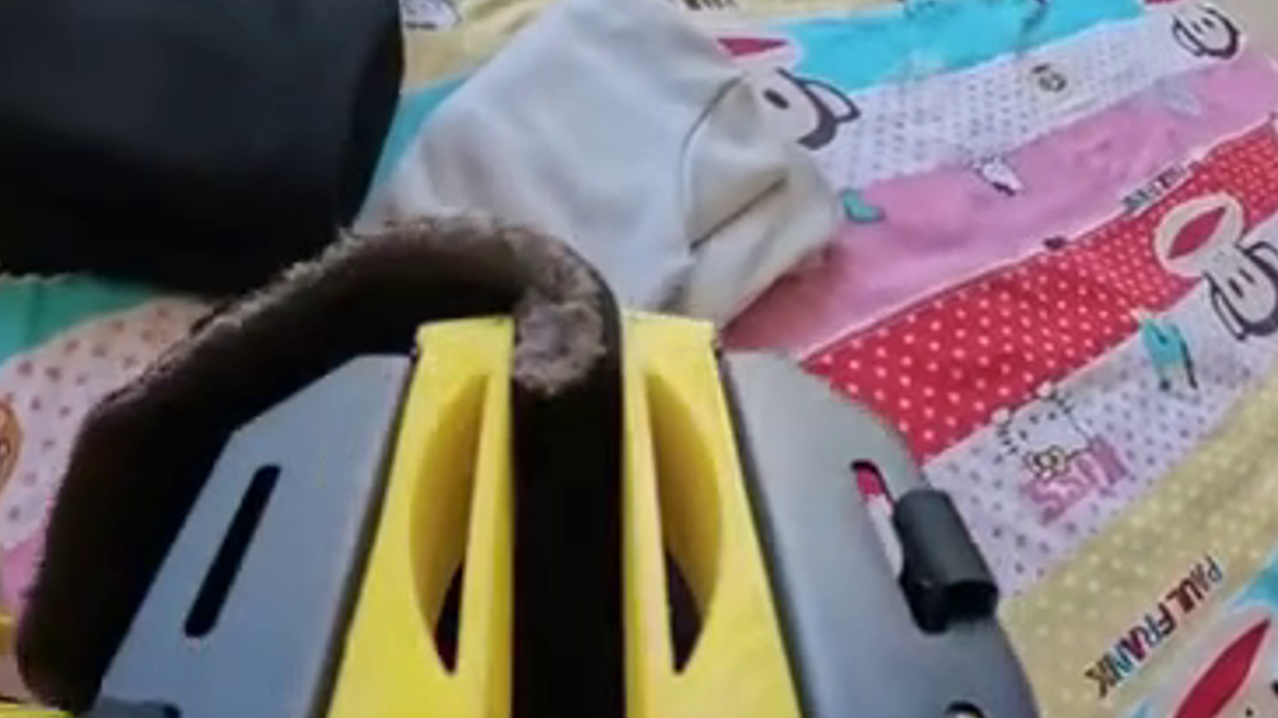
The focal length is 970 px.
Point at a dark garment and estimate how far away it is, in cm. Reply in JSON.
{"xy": [124, 57], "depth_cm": 53.5}
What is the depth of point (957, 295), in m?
0.740
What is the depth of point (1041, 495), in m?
0.642
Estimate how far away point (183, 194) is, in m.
0.527
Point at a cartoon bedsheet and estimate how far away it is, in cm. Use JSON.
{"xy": [1220, 418], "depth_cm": 73.7}
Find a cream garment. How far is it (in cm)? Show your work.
Location: (614, 127)
Endpoints: (486, 68), (734, 315)
Size in the image = √((734 - 486)² + (315 - 68)²) = 350 px
Physical size ≈ 24.6 cm
Distance = focal length · physical size / size in the image = 970 · 24.6 / 350 = 68.2 cm
